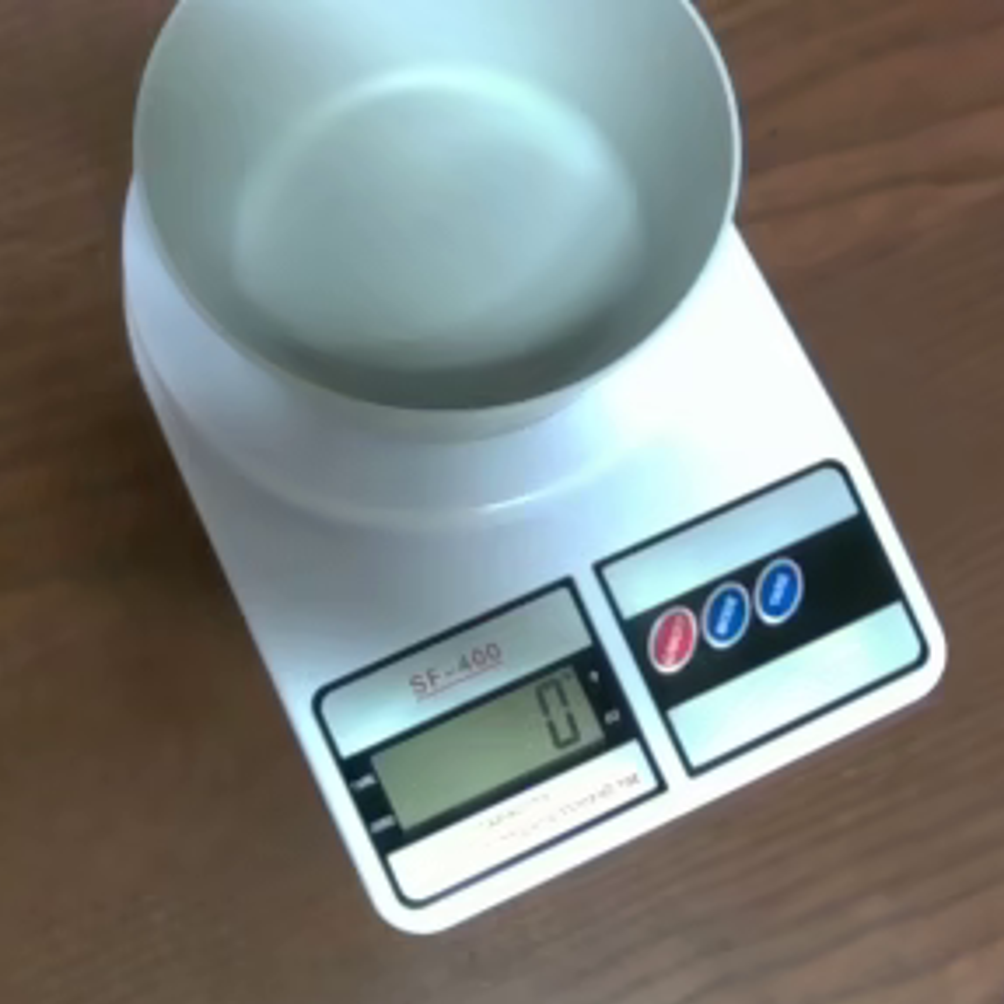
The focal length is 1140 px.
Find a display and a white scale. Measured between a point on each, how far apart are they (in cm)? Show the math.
Display: pixel (533, 729), depth ≈ 26.5 cm
White scale: pixel (589, 610), depth ≈ 26.9 cm
Gap in the image plane ≈ 3.1 cm
Depth gap = 26.9 - 26.5 = 0.4 cm
Total distance = √(gap in the image plane² + depth gap²) = √(3.1² + 0.4²) = 3.1 cm
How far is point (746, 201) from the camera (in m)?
0.314
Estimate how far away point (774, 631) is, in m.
0.272
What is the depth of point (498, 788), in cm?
26.3
